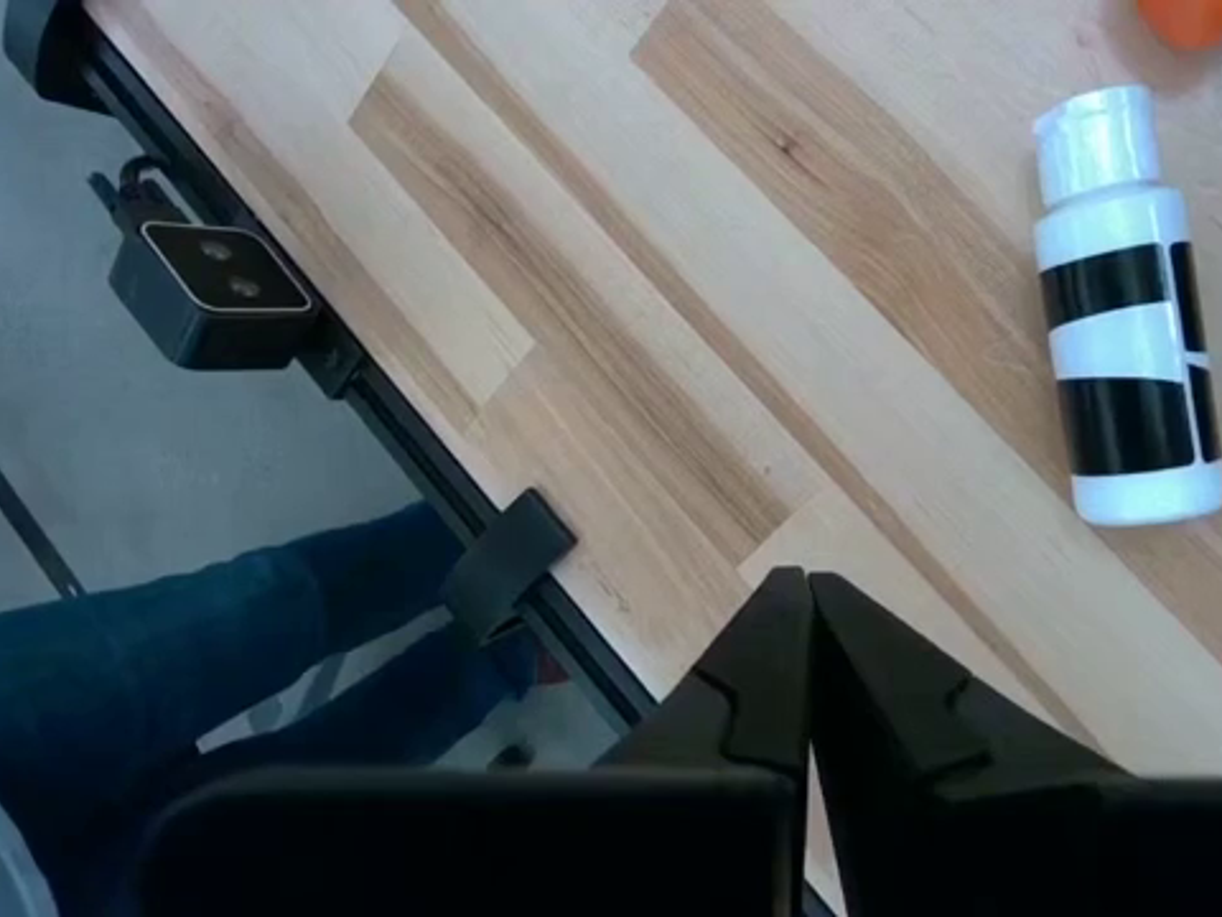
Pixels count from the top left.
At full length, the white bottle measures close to 9.8 cm.
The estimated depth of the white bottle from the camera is 18.3 cm.
